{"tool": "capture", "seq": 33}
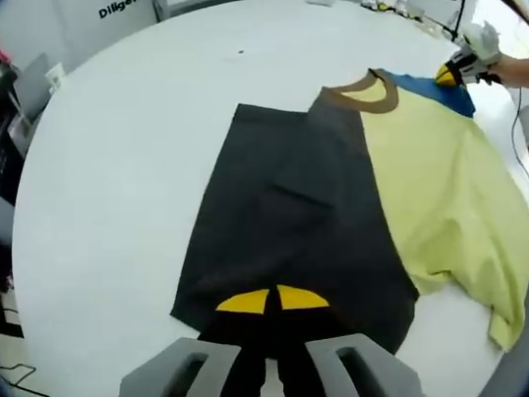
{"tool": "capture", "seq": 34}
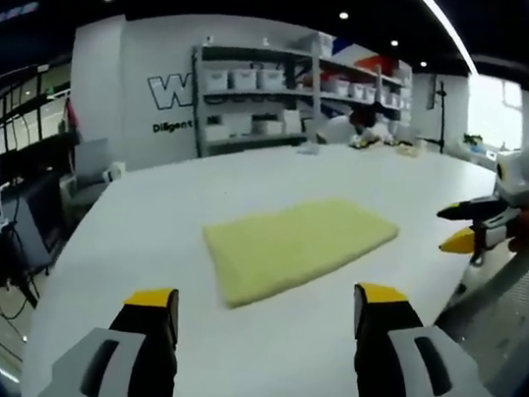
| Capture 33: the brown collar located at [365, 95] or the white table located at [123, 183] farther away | the brown collar |
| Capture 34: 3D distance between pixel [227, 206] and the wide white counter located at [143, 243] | 9 inches |
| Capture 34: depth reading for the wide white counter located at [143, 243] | 15 inches |
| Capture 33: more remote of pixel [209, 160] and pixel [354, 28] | pixel [354, 28] |
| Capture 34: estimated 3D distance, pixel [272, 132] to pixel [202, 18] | 79 inches |
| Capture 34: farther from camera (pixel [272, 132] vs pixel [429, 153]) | pixel [272, 132] |
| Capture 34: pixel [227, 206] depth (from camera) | 21 inches |
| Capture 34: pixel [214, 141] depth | 85 inches |
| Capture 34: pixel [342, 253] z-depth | 13 inches |
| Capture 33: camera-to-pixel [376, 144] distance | 7 inches |
